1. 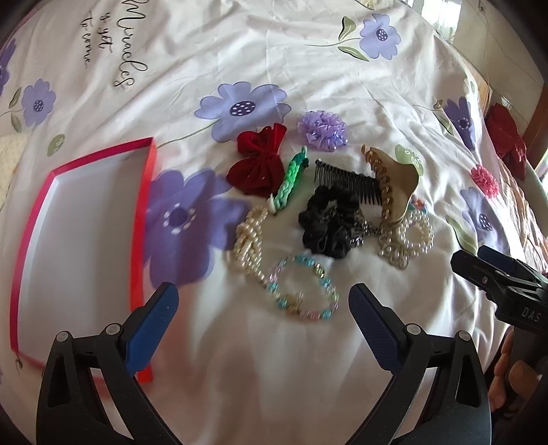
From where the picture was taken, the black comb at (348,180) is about 24.7 centimetres away.
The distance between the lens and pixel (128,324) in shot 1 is 6.7 centimetres.
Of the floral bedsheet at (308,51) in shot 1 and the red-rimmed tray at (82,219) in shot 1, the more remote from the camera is the floral bedsheet.
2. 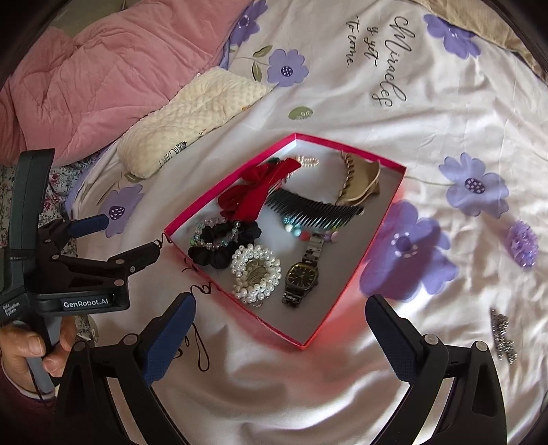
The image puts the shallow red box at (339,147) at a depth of 32.5 centimetres.
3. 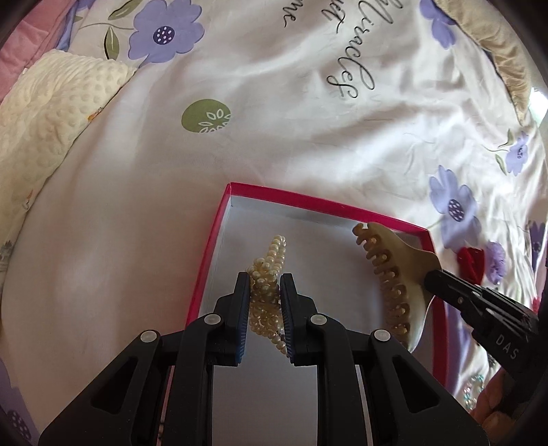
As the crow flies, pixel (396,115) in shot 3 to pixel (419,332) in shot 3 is 29.0 centimetres.
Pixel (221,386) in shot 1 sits 11.7 centimetres from the camera.
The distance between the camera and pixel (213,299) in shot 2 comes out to 18.2 centimetres.
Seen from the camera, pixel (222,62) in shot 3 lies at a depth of 23.1 centimetres.
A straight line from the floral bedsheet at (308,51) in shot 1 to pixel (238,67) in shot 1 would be 17.9 centimetres long.
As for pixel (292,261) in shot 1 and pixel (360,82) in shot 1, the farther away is pixel (360,82) in shot 1.
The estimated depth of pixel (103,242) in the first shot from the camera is 18.6 centimetres.
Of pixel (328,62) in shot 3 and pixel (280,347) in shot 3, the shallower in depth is pixel (280,347) in shot 3.
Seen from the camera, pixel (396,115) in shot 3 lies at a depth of 24.2 centimetres.
